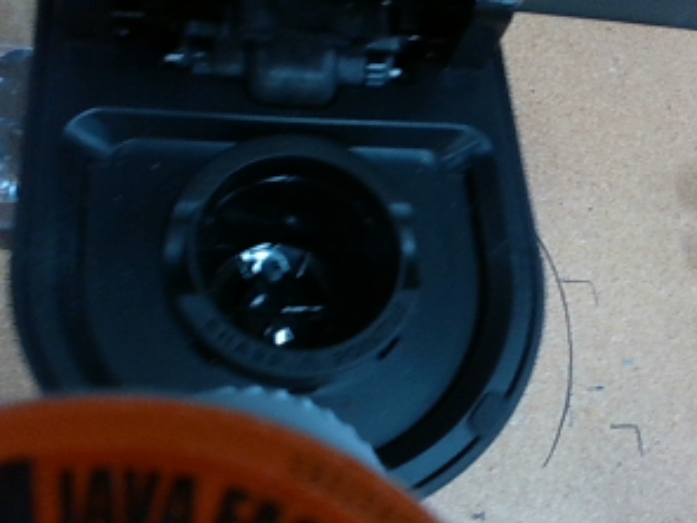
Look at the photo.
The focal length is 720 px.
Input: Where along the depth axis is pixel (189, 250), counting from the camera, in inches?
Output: 6.2
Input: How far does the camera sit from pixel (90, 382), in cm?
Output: 14.4
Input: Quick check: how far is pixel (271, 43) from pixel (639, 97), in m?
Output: 0.478
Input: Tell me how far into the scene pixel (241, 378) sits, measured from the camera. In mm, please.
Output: 157
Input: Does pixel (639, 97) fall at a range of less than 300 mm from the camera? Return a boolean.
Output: false
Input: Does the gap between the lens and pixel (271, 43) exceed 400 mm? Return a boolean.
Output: false
